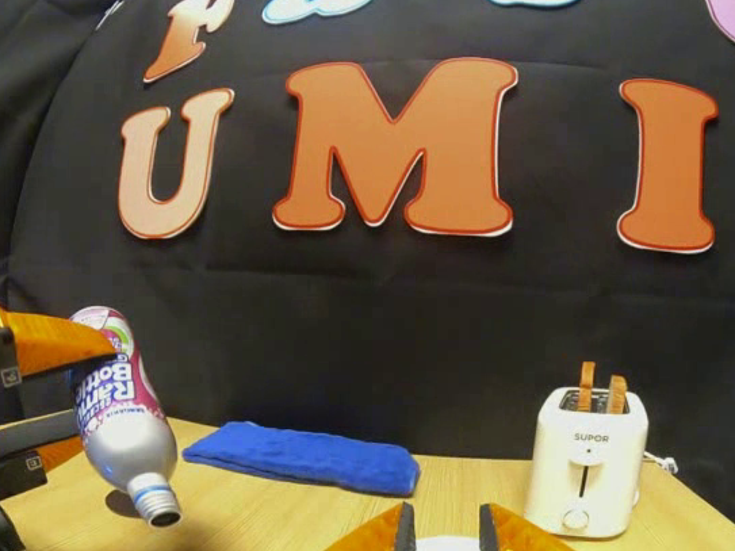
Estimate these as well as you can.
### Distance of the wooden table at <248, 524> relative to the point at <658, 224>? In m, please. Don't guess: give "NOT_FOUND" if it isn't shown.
0.691

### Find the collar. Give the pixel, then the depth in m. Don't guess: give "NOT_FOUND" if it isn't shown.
NOT_FOUND

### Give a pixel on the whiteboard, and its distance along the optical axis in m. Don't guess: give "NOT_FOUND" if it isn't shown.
NOT_FOUND

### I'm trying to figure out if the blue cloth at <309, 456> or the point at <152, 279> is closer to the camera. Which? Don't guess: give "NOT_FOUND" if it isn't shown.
blue cloth at <309, 456>

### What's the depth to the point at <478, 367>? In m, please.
0.600

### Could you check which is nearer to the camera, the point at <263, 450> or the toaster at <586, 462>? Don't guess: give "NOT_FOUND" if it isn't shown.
toaster at <586, 462>

